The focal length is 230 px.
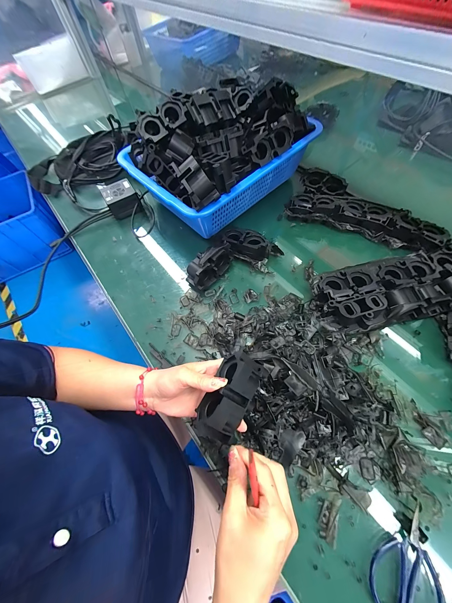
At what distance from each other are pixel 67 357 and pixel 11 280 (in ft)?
5.954

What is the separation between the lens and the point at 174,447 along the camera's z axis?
1.435 ft

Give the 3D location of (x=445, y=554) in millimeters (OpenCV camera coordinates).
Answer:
(406, 468, 418)

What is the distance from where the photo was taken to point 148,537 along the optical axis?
0.813 ft

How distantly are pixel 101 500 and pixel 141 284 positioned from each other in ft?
1.168

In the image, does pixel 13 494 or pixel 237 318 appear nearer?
pixel 13 494

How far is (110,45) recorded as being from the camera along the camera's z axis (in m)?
1.178

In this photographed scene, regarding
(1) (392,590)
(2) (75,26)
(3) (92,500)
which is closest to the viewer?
(3) (92,500)

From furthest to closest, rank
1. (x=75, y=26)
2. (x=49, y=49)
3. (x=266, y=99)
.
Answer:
(x=75, y=26) > (x=49, y=49) > (x=266, y=99)

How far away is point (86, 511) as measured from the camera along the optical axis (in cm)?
21.1

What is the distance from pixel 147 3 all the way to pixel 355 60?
1.901ft

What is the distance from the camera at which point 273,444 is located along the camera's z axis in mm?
327

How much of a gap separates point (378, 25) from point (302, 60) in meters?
0.995

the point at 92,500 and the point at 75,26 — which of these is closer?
the point at 92,500

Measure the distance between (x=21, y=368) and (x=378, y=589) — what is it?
496mm

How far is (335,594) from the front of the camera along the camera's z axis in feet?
0.850

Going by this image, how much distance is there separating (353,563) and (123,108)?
8.571 feet

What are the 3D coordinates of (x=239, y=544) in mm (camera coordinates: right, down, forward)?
(12, 202, 188)

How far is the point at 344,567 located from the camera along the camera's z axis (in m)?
0.269

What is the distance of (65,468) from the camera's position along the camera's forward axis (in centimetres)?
21.6

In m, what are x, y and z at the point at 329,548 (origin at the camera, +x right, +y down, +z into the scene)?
(0.127, 0.303, 0.277)

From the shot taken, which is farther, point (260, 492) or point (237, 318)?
point (237, 318)

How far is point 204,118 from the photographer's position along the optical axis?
43.6 centimetres
